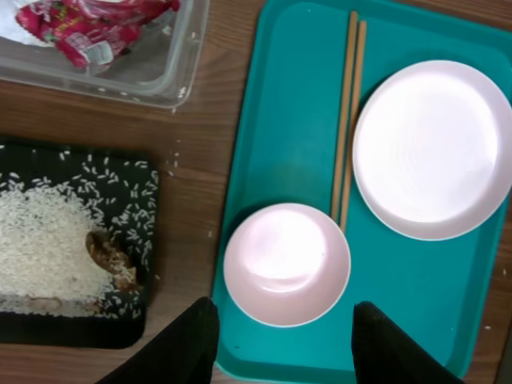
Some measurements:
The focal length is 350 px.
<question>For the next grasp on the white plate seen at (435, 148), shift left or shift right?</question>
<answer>I'd say right.</answer>
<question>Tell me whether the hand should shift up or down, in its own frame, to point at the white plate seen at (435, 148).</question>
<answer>In the gripper frame, pointing straight at the white plate seen at (435, 148) requires the gripper to move down.</answer>
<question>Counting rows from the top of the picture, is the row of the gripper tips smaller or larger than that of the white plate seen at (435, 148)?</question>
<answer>The row number is larger for the gripper tips.</answer>
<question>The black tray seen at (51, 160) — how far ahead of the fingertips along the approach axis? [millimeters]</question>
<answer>240 mm or so.</answer>
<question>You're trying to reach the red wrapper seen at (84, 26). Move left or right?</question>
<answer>Easy: left.</answer>
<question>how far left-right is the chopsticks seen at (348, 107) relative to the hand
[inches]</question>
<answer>2.5 in to the right to line up with the chopsticks seen at (348, 107).</answer>
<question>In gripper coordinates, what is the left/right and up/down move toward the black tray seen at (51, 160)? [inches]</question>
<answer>The alignment correction needed for the black tray seen at (51, 160) in the gripper's frame is 8.9 in to the left and 1.8 in down.</answer>
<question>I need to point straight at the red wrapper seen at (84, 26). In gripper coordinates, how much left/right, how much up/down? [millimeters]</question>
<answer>The sideways and vertical offset from the gripper's axis to the red wrapper seen at (84, 26) is 160 mm to the left and 71 mm up.</answer>
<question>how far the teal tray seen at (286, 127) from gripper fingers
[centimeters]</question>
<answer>About 28.0 cm from the teal tray seen at (286, 127).</answer>
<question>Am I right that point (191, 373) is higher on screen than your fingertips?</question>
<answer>No.</answer>
